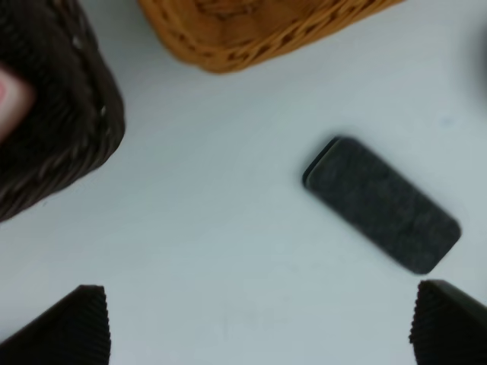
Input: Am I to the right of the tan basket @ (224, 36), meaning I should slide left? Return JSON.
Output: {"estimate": true}
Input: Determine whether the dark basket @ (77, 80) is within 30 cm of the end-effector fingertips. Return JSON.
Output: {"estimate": true}
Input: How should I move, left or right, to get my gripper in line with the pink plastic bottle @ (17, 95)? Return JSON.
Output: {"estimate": "left"}
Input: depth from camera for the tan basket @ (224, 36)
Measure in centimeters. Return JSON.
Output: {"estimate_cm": 26.3}
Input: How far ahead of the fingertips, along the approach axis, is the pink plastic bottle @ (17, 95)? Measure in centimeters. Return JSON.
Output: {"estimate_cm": 15.1}
